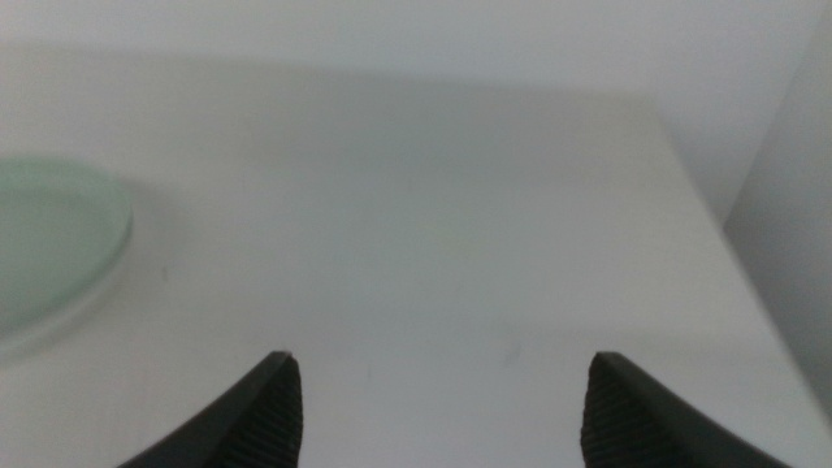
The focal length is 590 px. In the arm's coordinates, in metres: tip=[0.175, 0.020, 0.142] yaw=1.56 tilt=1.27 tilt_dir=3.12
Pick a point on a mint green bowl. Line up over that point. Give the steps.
Mint green bowl: pixel (65, 203)
Where the gripper would land: below the image
Gap right in the image ~ -0.227 m
Gap up in the image ~ 0.236 m
Image right, in the arm's axes = (cos(yaw), sin(yaw)) = (cos(1.56), sin(1.56)) = (0.011, 1.000)
Image up, in the arm's axes = (-sin(yaw), cos(yaw)) = (-1.000, 0.011)
Move = gap right * image right + gap up * image up = -0.227 * (0.011, 1.000) + 0.236 * (-1.000, 0.011) = (-0.238, -0.224) m
Target = tip + move = (0.175, 0.020) + (-0.238, -0.224) = (-0.063, -0.204) m
Distance to move = sqrt((-0.238)**2 + (-0.224)**2) = 0.327 m
Already lined up (within 0.02 m)? 0.327 >= 0.02, so no
